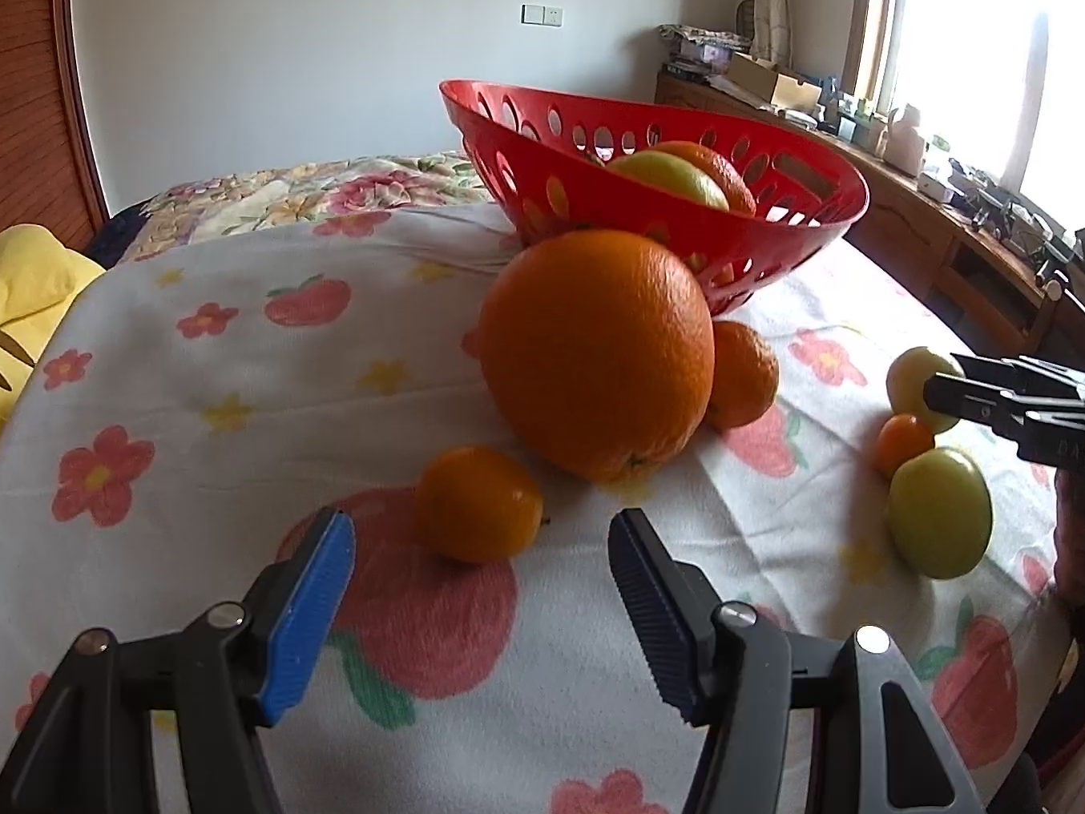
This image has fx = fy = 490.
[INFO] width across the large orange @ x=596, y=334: 3 in
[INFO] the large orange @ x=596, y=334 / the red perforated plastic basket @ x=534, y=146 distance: 3 in
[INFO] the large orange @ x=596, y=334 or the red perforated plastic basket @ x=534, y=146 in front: the large orange
